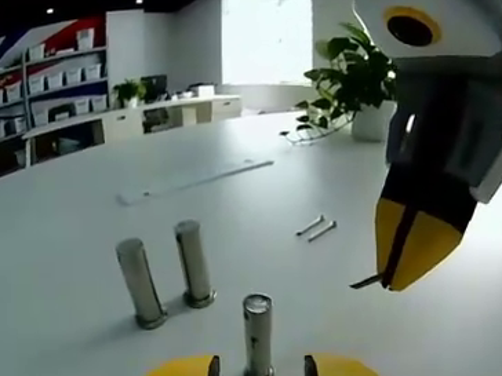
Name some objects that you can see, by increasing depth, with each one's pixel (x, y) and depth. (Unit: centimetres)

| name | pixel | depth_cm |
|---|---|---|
| silver metal cylinder | [149, 311] | 19.1 |
| silver metal cylinder | [200, 294] | 21.4 |
| green potted plant | [357, 83] | 68.7 |
| green potted plant | [128, 92] | 278.6 |
| white storage bin | [55, 79] | 342.1 |
| white storage bin | [84, 37] | 348.7 |
| white storage bin | [73, 76] | 363.3 |

